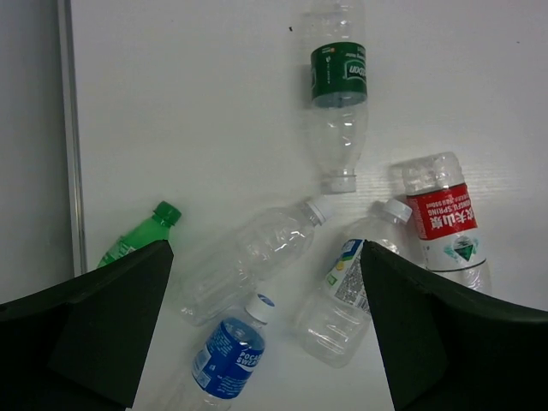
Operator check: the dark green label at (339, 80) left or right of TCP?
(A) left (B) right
B
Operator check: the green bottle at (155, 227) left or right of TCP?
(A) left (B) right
A
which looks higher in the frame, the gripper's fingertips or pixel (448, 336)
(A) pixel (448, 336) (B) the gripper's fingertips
B
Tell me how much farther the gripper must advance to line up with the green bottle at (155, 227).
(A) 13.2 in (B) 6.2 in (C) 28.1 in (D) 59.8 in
B
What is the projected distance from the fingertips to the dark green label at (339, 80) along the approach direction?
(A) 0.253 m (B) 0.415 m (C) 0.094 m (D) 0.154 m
A
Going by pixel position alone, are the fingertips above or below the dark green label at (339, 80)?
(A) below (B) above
A
